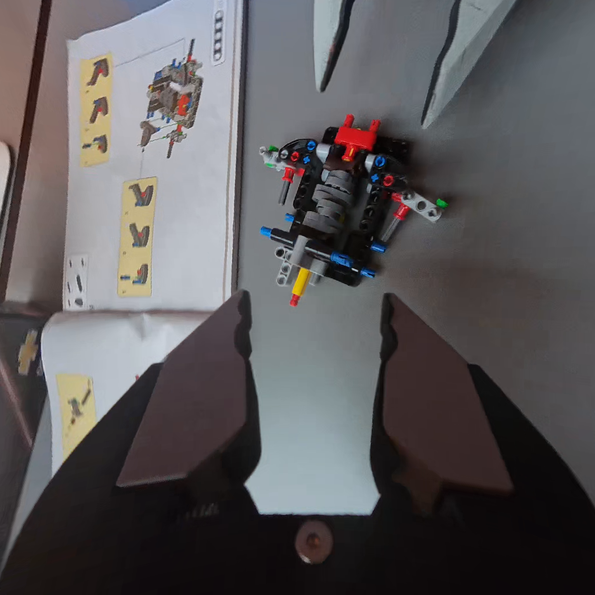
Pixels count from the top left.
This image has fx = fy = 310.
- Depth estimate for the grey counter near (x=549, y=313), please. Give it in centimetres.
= 15.2
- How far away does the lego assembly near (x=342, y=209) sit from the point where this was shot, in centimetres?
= 18.4
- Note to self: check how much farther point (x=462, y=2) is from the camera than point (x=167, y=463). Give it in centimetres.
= 6.7
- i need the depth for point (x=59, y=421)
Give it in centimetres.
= 29.1
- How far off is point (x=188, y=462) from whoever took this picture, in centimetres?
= 6.4
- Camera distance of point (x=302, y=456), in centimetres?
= 19.8
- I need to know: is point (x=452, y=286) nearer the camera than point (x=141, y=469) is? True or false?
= False.
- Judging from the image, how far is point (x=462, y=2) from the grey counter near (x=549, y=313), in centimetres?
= 14.2
